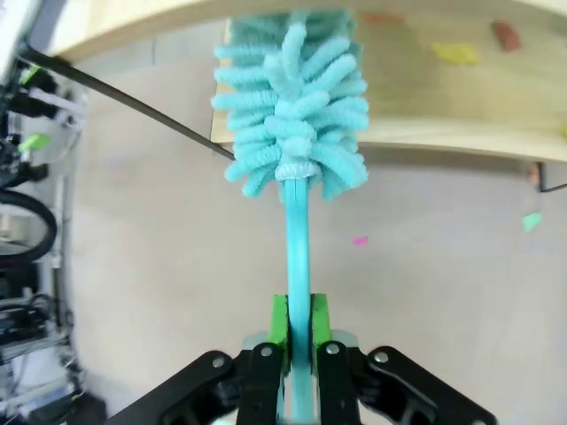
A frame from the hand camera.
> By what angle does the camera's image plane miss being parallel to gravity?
approximately 75 degrees
